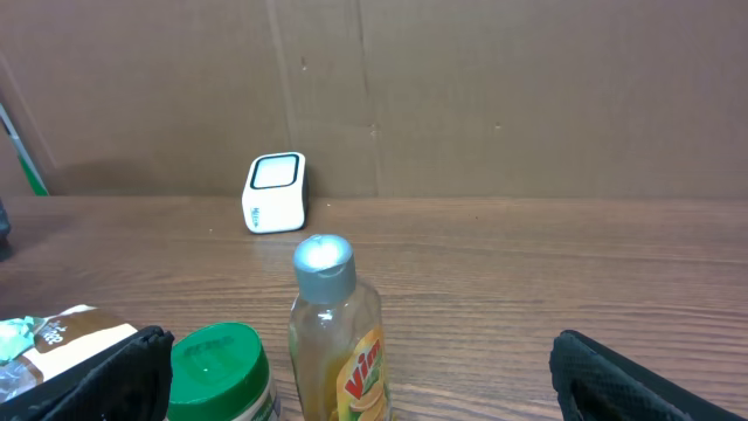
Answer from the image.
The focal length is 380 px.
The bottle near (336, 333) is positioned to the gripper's left.
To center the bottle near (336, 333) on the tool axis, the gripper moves 2 cm to the left and 7 cm down.
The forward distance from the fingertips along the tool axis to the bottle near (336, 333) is 8 cm.
